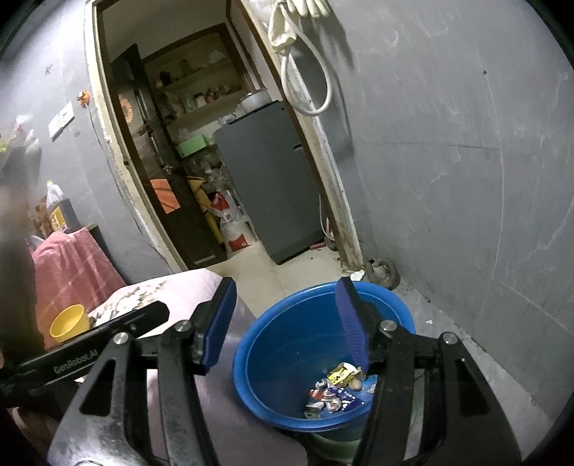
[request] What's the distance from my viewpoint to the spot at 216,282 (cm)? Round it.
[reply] 42 cm
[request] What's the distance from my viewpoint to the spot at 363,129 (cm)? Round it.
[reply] 65 cm
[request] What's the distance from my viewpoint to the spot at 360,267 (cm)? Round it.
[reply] 99 cm
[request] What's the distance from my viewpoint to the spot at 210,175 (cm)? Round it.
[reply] 165 cm
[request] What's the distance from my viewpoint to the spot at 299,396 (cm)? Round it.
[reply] 38 cm
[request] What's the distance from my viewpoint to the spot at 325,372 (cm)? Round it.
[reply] 45 cm
